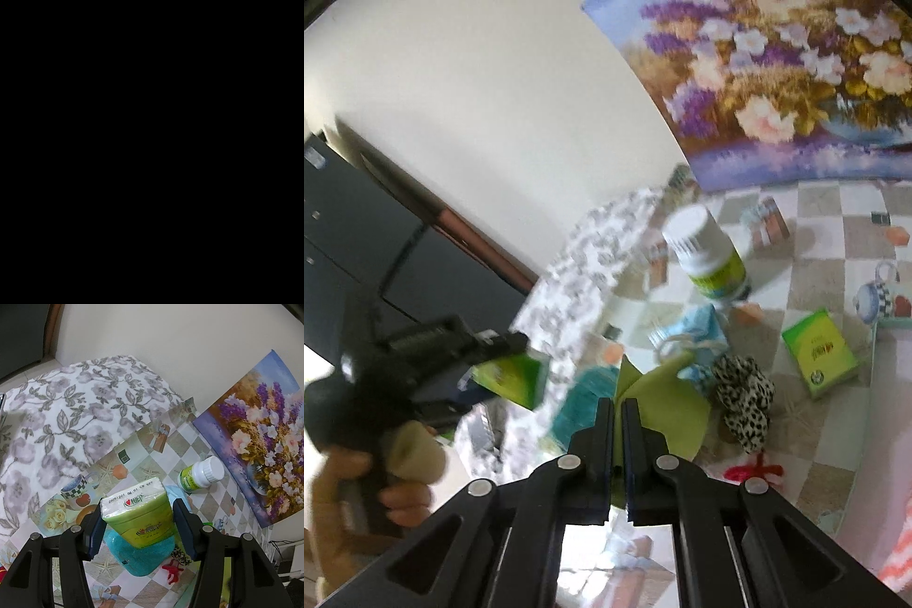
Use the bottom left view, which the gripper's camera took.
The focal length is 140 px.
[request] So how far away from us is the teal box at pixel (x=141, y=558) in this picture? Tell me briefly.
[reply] Depth: 147 mm.
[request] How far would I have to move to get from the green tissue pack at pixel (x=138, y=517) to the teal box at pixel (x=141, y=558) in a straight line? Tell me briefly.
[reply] Around 105 mm, point to point.
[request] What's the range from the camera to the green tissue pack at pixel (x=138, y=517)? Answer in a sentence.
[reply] It's 89 mm away.
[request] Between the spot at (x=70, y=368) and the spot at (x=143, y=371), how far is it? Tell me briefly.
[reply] Straight line: 262 mm.
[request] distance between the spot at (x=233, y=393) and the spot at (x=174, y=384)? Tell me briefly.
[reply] 236 mm
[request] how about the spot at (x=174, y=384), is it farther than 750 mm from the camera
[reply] nope
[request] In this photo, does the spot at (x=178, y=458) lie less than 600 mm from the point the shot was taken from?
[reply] yep
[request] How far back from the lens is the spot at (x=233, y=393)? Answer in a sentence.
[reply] The spot at (x=233, y=393) sits about 352 mm away.
